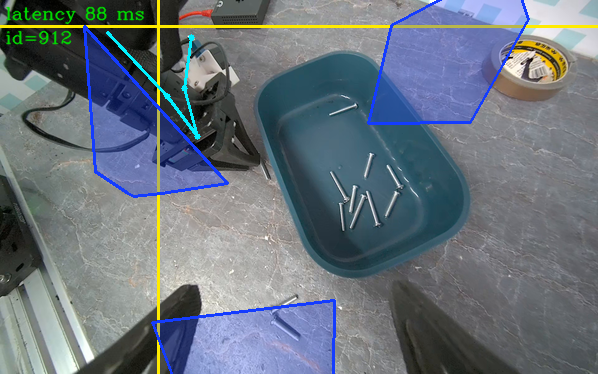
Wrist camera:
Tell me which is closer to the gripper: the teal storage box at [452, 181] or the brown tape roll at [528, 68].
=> the teal storage box
